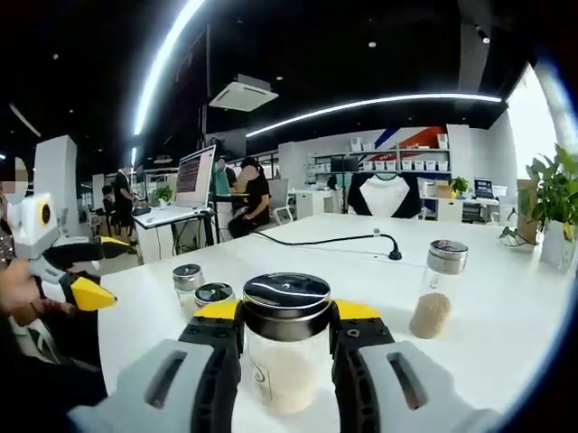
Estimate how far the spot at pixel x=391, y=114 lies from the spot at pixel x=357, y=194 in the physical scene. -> 4287 millimeters
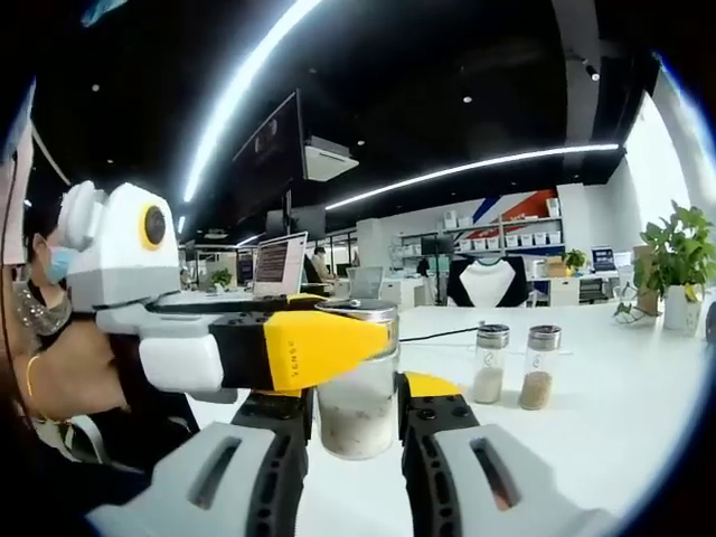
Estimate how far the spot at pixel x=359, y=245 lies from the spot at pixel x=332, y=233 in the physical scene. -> 785 millimeters
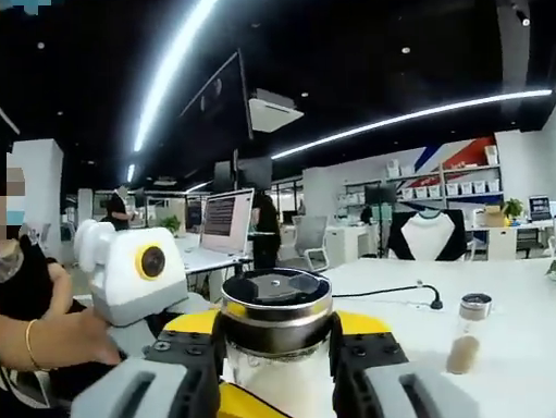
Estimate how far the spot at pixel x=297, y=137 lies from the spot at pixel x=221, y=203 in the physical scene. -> 4146 millimeters
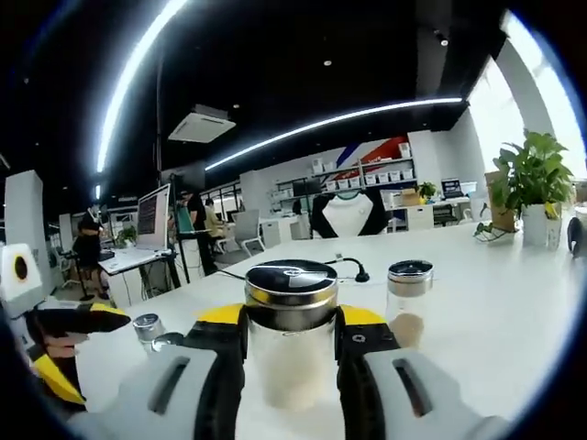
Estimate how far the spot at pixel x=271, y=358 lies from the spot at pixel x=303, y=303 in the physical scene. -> 45 millimeters
